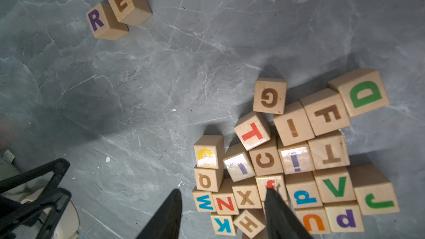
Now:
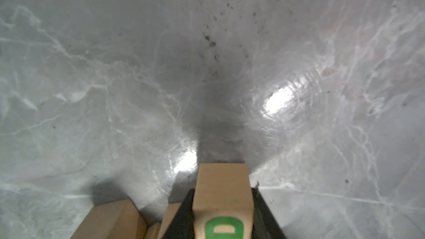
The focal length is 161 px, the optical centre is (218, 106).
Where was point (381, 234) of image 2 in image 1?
out of view
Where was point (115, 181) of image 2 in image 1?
[284, 64]
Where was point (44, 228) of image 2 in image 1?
[215, 84]
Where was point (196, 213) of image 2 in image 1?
moved
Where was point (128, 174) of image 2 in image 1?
[295, 61]
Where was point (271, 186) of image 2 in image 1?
[390, 103]
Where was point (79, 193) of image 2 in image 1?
[255, 65]
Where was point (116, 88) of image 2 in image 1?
[328, 0]
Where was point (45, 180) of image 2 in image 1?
[243, 49]
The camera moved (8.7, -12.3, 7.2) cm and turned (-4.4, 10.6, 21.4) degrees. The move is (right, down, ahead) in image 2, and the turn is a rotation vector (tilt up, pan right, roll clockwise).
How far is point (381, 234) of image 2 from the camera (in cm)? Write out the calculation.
Match in image 1: out of view, so can't triangulate
Estimated depth ≈ 13.0 cm
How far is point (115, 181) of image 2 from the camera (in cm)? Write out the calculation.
Match in image 1: (284, 64)
Lens distortion: small, but non-square pixels can throw off triangulation
Estimated depth ≈ 11.0 cm
